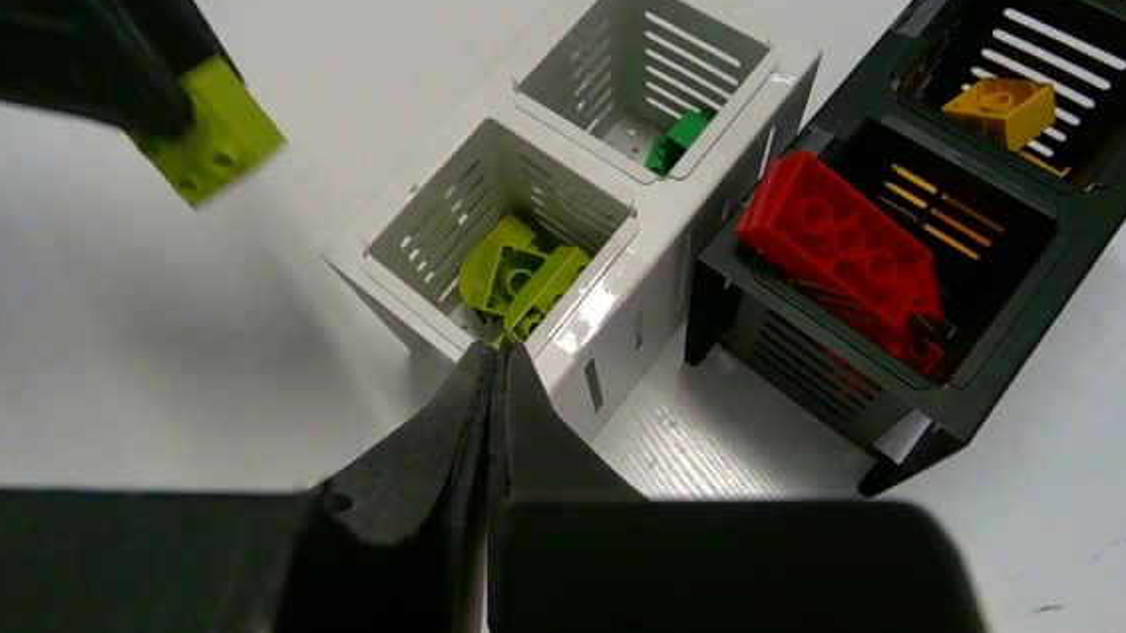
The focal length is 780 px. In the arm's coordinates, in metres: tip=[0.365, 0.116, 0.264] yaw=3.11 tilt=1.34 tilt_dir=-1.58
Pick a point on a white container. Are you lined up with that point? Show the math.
White container: at (546, 144)
Spot straight below the gripper: (583, 534)
Offset right in the picture ≈ -0.002 m
Offset up in the picture ≈ 0.130 m
Picture right, in the arm's axes = (cos(yaw), sin(yaw)) = (cos(3.11), sin(3.11)) = (-1.000, 0.032)
Picture up, in the arm's axes = (-sin(yaw), cos(yaw)) = (-0.032, -1.000)
Move = offset right * picture right + offset up * picture up = -0.002 * (-1.000, 0.032) + 0.130 * (-0.032, -1.000) = (-0.002, -0.130) m
New position = tip + move = (0.365, 0.116) + (-0.002, -0.130) = (0.363, -0.014) m
Distance to move = sqrt((-0.002)^2 + (-0.130)^2) = 0.130 m
Lined up (within 0.02 m)? 0.130 >= 0.02, so no
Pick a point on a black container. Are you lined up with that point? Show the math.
Black container: at (1015, 227)
Spot straight below the gripper: (583, 534)
Offset right in the picture ≈ 0.169 m
Offset up in the picture ≈ 0.089 m
Picture right, in the arm's axes = (cos(yaw), sin(yaw)) = (cos(3.11), sin(3.11)) = (-1.000, 0.032)
Picture up, in the arm's axes = (-sin(yaw), cos(yaw)) = (-0.032, -1.000)
Move = offset right * picture right + offset up * picture up = 0.169 * (-1.000, 0.032) + 0.089 * (-0.032, -1.000) = (-0.172, -0.084) m
New position = tip + move = (0.365, 0.116) + (-0.172, -0.084) = (0.193, 0.032) m
Distance to move = sqrt((-0.172)^2 + (-0.084)^2) = 0.191 m
Lined up (within 0.02 m)? 0.191 >= 0.02, so no
